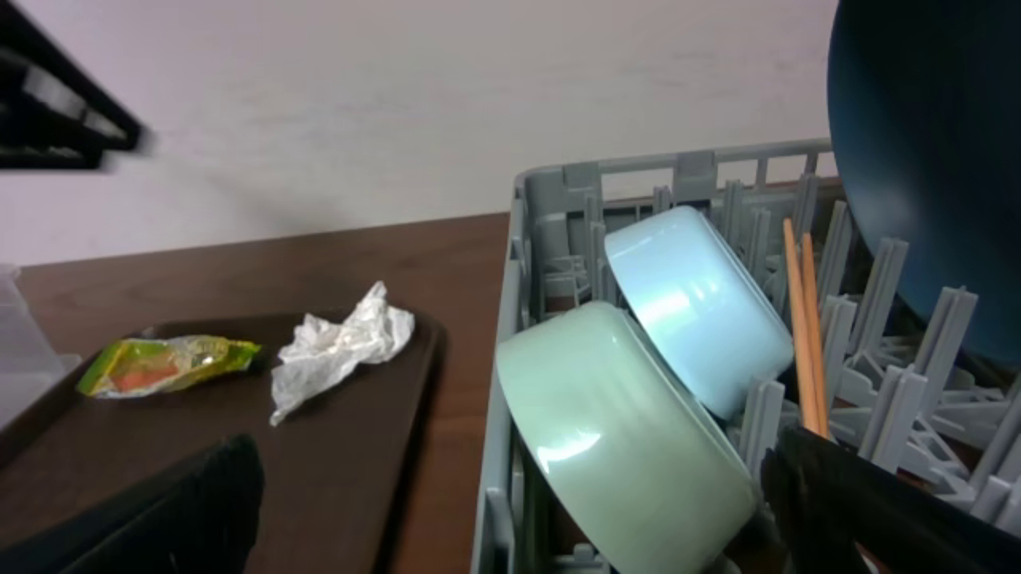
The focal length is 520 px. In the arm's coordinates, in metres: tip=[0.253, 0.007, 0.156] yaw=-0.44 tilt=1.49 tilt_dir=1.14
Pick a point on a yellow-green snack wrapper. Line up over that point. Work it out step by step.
Yellow-green snack wrapper: at (144, 367)
Spot straight below the gripper: below the image
Error right in the image ≈ -0.308 m
Error up in the image ≈ 0.252 m
Image right, in the arm's axes = (cos(yaw), sin(yaw)) = (cos(-0.44), sin(-0.44)) = (0.905, -0.426)
Image up, in the arm's axes = (-sin(yaw), cos(yaw)) = (0.426, 0.905)
Move = error right × image right + error up × image up = -0.308 × (0.905, -0.426) + 0.252 × (0.426, 0.905) = (-0.171, 0.359) m
Target = tip + move = (0.253, 0.007) + (-0.171, 0.359) = (0.082, 0.366) m
Length of the move = √((-0.171)² + 0.359²) = 0.398 m
Lined up before the move (within 0.02 m)? 0.398 ≥ 0.02, so no
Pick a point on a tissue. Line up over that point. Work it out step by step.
Tissue: at (331, 345)
Spot straight below the gripper: below the image
Error right in the image ≈ -0.152 m
Error up in the image ≈ 0.249 m
Image right, in the arm's axes = (cos(yaw), sin(yaw)) = (cos(-0.44), sin(-0.44)) = (0.905, -0.426)
Image up, in the arm's axes = (-sin(yaw), cos(yaw)) = (0.426, 0.905)
Move = error right × image right + error up × image up = -0.152 × (0.905, -0.426) + 0.249 × (0.426, 0.905) = (-0.031, 0.290) m
Target = tip + move = (0.253, 0.007) + (-0.031, 0.290) = (0.222, 0.297) m
Length of the move = √((-0.031)² + 0.290²) = 0.292 m
Lined up before the move (within 0.02 m)? 0.292 ≥ 0.02, so no
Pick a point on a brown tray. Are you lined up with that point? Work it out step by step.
Brown tray: at (83, 445)
Spot straight below the gripper: below the image
Error right in the image ≈ -0.320 m
Error up in the image ≈ 0.189 m
Image right, in the arm's axes = (cos(yaw), sin(yaw)) = (cos(-0.44), sin(-0.44)) = (0.905, -0.426)
Image up, in the arm's axes = (-sin(yaw), cos(yaw)) = (0.426, 0.905)
Move = error right × image right + error up × image up = -0.320 × (0.905, -0.426) + 0.189 × (0.426, 0.905) = (-0.209, 0.307) m
Target = tip + move = (0.253, 0.007) + (-0.209, 0.307) = (0.044, 0.314) m
Length of the move = √((-0.209)² + 0.307²) = 0.371 m
Lined up (within 0.02 m)? 0.371 ≥ 0.02, so no
